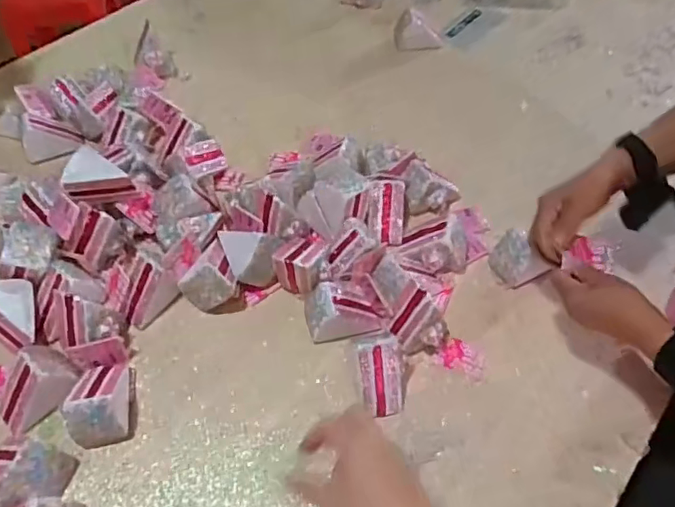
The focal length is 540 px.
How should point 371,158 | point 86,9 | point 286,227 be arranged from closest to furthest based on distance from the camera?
point 286,227
point 371,158
point 86,9

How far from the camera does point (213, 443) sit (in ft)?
1.973

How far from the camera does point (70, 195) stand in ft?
2.263

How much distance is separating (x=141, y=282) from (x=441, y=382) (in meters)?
0.383

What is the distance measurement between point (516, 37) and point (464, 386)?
2.427 ft

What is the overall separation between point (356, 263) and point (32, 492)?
41.5 centimetres

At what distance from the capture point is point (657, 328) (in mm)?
513

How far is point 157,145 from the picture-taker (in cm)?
87.2

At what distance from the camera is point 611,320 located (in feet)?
1.781

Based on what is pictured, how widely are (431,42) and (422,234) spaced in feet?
1.594

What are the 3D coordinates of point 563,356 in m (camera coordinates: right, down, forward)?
(0.275, 0.125, 0.663)

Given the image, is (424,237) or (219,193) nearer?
(424,237)

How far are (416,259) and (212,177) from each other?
1.091 feet

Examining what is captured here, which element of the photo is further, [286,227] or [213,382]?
[286,227]

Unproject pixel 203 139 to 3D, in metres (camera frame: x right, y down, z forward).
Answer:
(-0.204, -0.173, 0.826)

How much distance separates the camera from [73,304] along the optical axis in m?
0.608

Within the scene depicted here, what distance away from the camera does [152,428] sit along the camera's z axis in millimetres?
608

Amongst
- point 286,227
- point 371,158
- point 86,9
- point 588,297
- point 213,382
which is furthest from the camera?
point 86,9

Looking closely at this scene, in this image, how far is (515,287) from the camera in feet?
2.338

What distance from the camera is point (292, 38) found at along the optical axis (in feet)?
3.488

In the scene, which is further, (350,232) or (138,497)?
(350,232)

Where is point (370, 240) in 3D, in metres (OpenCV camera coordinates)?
(0.042, -0.016, 0.693)

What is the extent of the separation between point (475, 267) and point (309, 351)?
0.253 meters
